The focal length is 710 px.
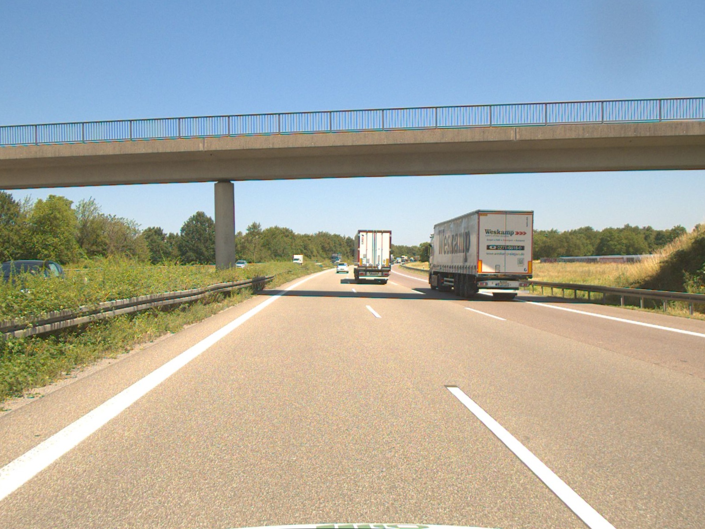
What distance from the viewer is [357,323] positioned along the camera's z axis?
1847 centimetres

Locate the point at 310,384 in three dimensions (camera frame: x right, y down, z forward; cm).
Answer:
(-53, 145, 899)

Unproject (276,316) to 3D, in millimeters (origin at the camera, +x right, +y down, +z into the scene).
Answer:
(-2180, 1403, 20203)

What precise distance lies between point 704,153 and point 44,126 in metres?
30.7

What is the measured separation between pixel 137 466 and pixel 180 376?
14.3ft

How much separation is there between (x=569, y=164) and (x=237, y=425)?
29.3 metres

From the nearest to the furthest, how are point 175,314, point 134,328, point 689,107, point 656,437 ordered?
point 656,437
point 134,328
point 175,314
point 689,107

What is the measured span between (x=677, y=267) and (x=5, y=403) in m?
35.9

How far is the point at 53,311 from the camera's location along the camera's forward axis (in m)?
11.3

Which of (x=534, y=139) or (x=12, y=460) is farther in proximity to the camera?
(x=534, y=139)

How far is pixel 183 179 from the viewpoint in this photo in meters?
35.6

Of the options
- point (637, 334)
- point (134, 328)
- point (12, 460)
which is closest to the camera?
point (12, 460)

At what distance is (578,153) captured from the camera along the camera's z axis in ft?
109

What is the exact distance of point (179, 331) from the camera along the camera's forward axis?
15.7 meters

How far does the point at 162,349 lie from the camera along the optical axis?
12283 millimetres

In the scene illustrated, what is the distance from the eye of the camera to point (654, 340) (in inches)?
614

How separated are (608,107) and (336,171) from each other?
12495mm

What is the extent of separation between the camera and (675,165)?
33501 millimetres

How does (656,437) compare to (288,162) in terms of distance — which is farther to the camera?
(288,162)

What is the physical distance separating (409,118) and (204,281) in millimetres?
13914

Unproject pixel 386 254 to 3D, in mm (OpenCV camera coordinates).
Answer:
(2570, -711, 54420)

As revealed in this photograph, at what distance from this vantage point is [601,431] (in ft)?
22.2

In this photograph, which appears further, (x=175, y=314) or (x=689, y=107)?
(x=689, y=107)
